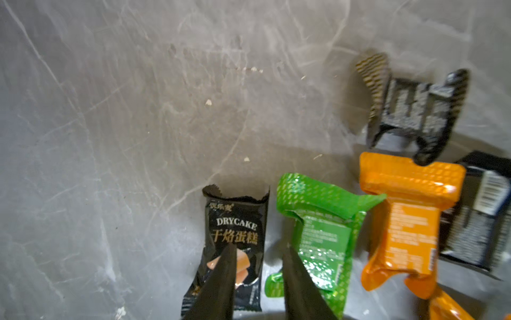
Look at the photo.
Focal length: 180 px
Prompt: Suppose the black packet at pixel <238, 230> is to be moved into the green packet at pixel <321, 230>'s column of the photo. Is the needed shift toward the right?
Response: yes

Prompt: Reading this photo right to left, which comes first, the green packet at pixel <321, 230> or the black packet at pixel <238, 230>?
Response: the green packet

